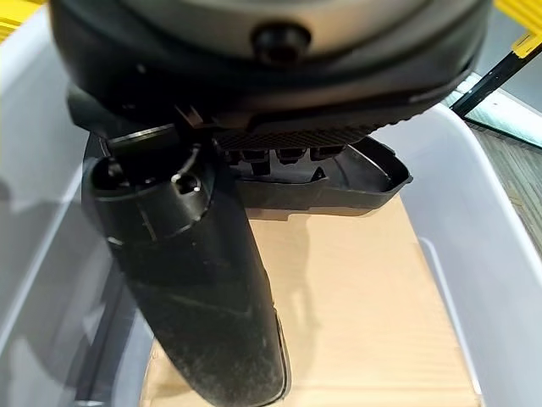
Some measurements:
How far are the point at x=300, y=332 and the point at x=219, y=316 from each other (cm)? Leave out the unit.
13.9
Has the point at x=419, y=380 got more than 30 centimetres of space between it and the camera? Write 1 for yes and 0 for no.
0
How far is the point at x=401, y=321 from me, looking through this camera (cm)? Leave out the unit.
22.6
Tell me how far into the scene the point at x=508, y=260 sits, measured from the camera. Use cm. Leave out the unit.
23.0
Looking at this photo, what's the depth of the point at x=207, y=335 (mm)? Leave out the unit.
78
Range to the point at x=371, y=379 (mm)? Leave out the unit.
194
